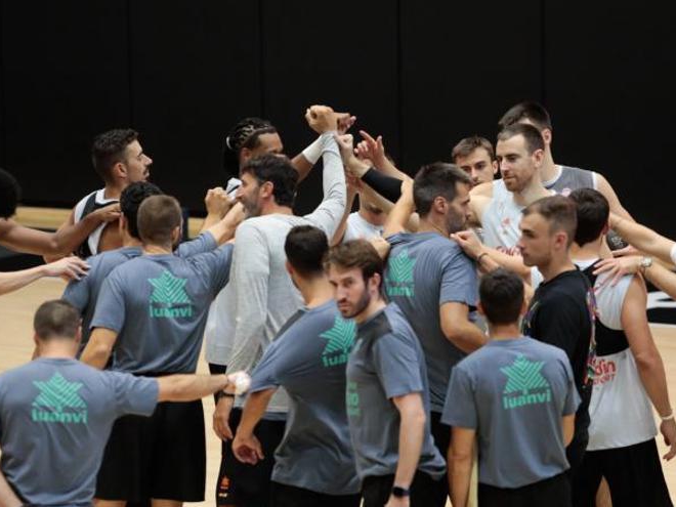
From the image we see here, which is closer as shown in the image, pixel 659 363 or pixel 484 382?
pixel 484 382

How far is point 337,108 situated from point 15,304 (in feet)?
18.0

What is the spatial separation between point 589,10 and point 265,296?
49.7 ft

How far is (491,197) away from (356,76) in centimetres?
1547

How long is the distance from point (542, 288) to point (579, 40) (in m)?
16.2

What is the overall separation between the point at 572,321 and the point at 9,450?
7.11ft

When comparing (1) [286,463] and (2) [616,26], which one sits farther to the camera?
(2) [616,26]

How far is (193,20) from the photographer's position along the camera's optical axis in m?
30.6

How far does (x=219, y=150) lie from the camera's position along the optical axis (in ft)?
100

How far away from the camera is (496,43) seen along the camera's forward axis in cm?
2763

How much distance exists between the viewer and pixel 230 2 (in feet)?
98.8

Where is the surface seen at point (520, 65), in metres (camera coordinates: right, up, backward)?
(1.67, 1.73, -27.41)

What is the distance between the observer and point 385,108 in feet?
95.0

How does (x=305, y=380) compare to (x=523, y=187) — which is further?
(x=523, y=187)

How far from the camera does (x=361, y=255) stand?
9.89 metres

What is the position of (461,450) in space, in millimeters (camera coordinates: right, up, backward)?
(410, -653, -9938)

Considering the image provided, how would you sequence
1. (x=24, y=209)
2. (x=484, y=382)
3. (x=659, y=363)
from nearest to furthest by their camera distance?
1. (x=484, y=382)
2. (x=659, y=363)
3. (x=24, y=209)

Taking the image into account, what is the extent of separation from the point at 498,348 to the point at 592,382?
4.50ft

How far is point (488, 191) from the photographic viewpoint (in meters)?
14.0

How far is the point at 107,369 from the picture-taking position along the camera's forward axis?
11.9 meters

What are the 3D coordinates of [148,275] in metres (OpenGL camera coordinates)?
(-0.73, -0.08, -11.54)

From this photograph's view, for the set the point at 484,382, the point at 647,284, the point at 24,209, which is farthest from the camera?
the point at 24,209

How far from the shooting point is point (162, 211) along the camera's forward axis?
11.6 meters
